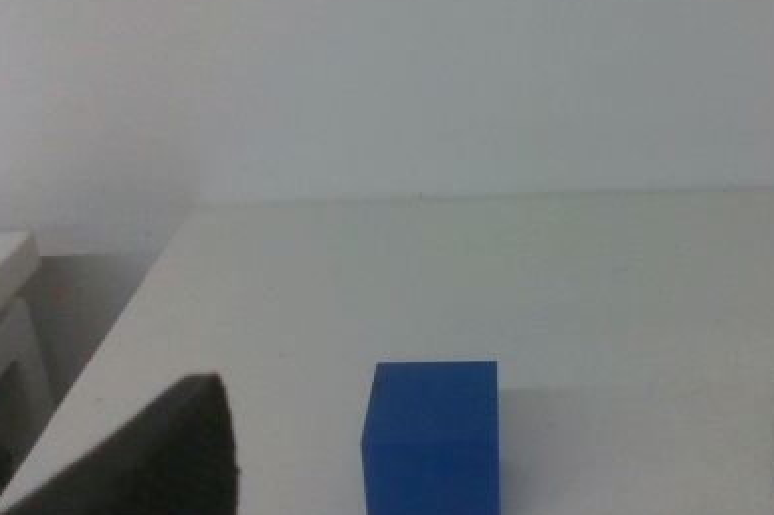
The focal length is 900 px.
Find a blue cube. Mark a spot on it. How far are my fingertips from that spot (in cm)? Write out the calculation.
Where the fingertips would meet: pixel (513, 433), depth ≈ 11.9 cm
Blue cube: pixel (430, 436), depth ≈ 31.9 cm
Forward = object depth - fingertip depth = 31.9 - 11.9 = 20.0 cm
Right of the fingertips ≈ -2.3 cm
Down from the fingertips ≈ 5.3 cm
Distance = sqrt(forward^2 + right^2 + down^2) = sqrt(20.0^2 + (-2.3)^2 + 5.3^2) = 20.8 cm
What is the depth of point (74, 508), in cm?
8.4
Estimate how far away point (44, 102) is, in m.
0.61
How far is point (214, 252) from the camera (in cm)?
59.1
